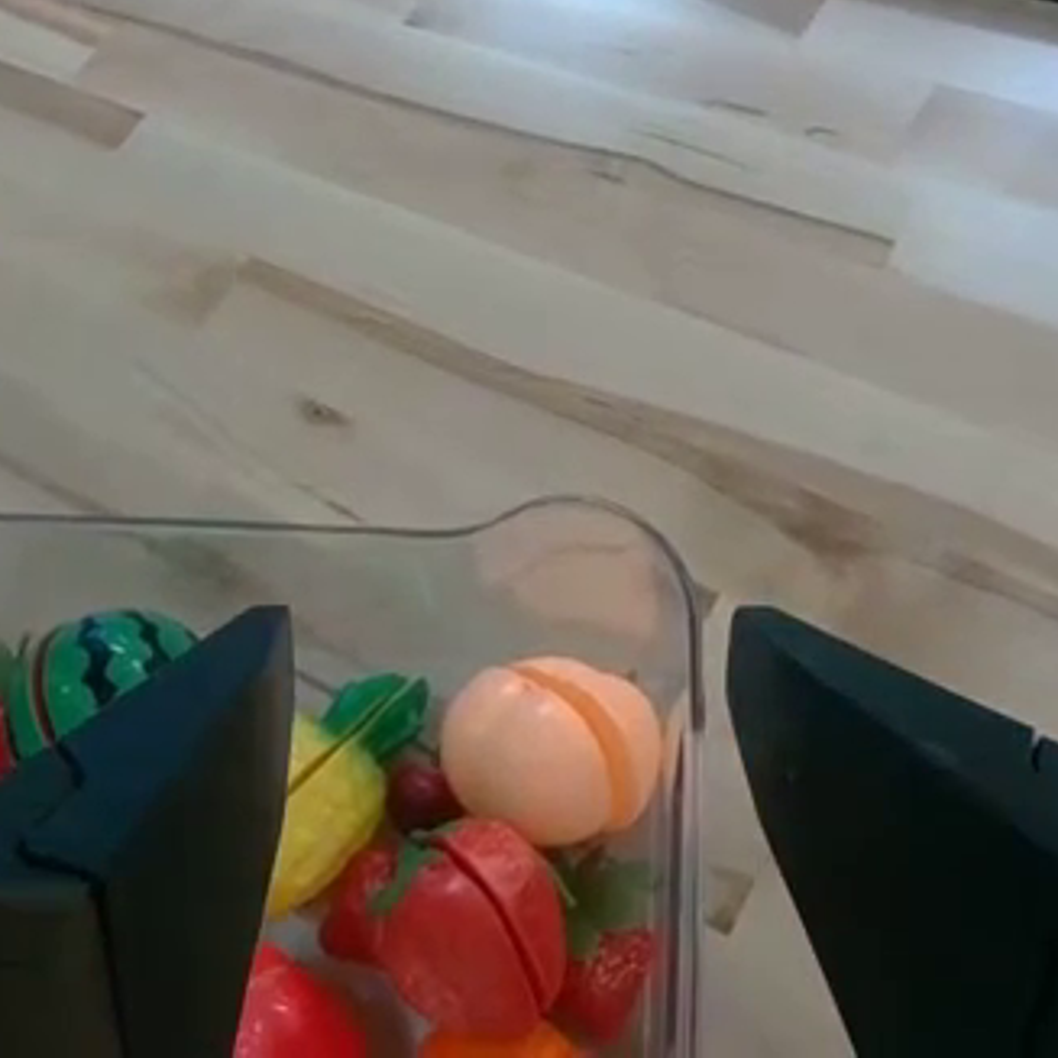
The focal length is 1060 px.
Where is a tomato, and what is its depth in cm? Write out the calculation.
Pixel: (467, 910)
Endpoints: (376, 928), (561, 928)
Apparent span = 561 - 376 = 185 px
Actual span ≈ 4.5 cm
Depth = focal length · actual span / apparent span = 1060 · 4.5 / 185 = 25.8 cm
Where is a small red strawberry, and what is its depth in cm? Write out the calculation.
Pixel: (367, 875)
Endpoints: (343, 959), (367, 849)
Apparent span = √((367 - 343)² + (959 - 849)²) = 113 px
Actual span ≈ 3.1 cm
Depth = focal length · actual span / apparent span = 1060 · 3.1 / 113 = 29.1 cm
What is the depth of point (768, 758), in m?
0.101
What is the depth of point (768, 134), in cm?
40.0
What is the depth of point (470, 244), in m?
0.406
